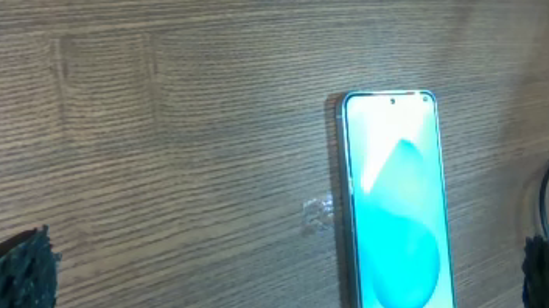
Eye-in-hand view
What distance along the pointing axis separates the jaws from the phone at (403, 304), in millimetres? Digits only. 116
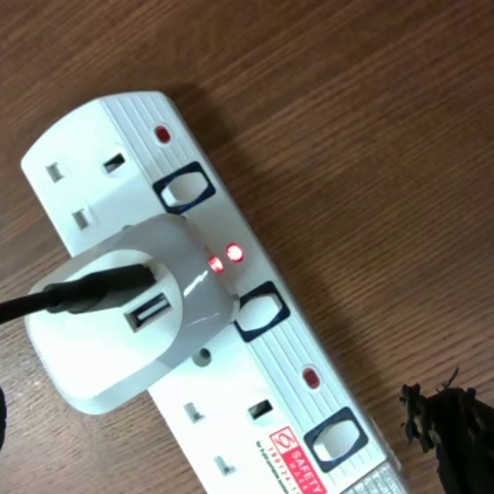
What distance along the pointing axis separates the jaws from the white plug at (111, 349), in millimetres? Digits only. 41
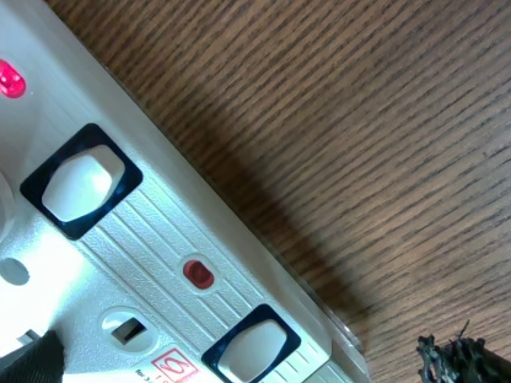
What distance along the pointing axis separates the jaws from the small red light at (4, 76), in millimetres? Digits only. 6
